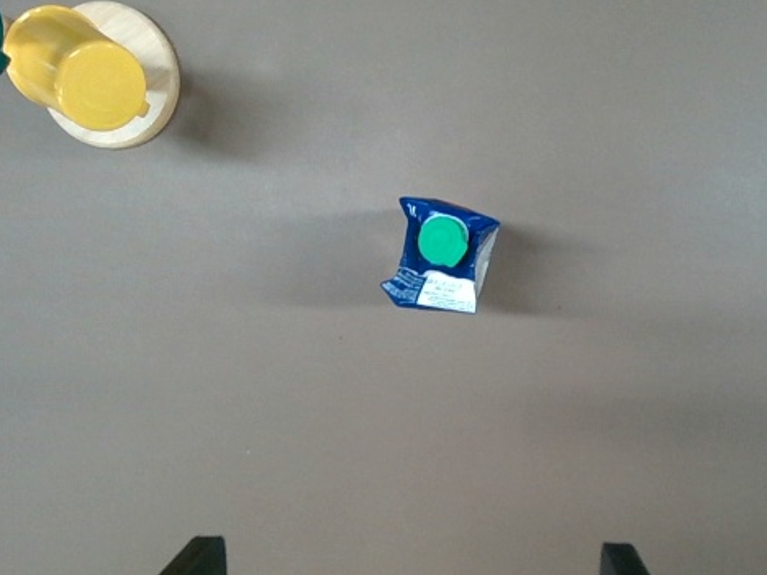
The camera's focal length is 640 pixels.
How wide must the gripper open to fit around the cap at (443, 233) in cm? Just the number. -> 3.3
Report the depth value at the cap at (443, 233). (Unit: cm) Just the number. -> 41.3
